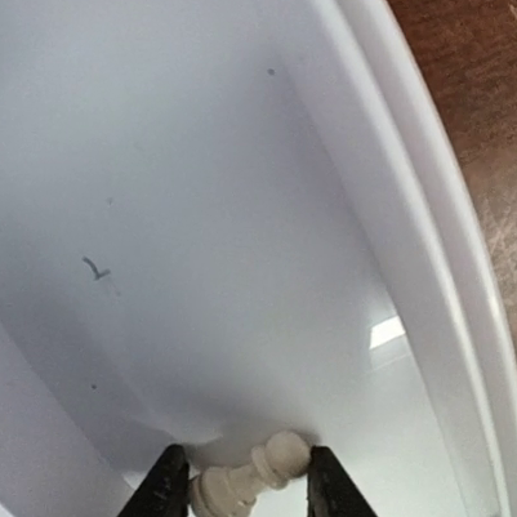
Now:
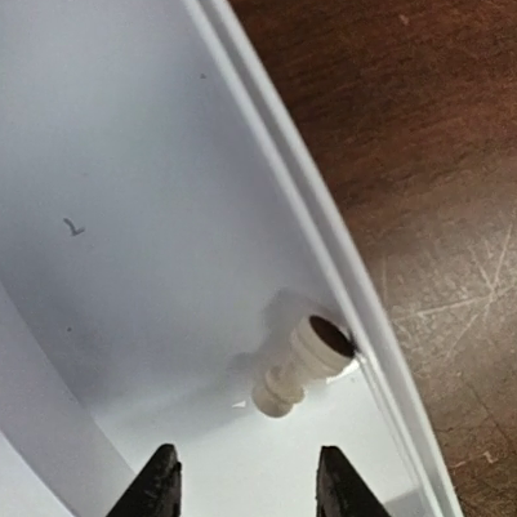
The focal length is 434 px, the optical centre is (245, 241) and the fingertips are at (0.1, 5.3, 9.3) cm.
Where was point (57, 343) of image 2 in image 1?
[79, 403]
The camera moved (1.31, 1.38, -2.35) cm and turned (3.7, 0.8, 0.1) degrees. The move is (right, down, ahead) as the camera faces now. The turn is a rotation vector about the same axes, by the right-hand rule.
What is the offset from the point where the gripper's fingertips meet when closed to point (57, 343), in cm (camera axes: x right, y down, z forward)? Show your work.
Same point in image 1: (79, 403)
Lens distortion: significant, but it mostly cancels in the depth
Corrected for the turn = (79, 403) rotated by (-3.7, -0.8, -0.1) degrees = (68, 437)
Parallax in y = 437 - 343 = 94 px
Pixels from centre = 437 - 241 = 196 px
Depth = (focal length * move down - pixels from centre * move ahead) / parallax = (434 * 1.38 - 196 * (-2.35)) / 94 = (598.92 - (-460.6)) / 94 = 1059.52 / 94 = 11.3 cm
Right of the camera: about -5.3 cm
Down from the camera: about 2.9 cm
Offset = (right, down, depth) - fingertips = (-5.3, 2.9, 11.3) - (0.1, 5.3, 9.3) = (-5.4, -2.4, 2.0) cm
Between the fingers? no
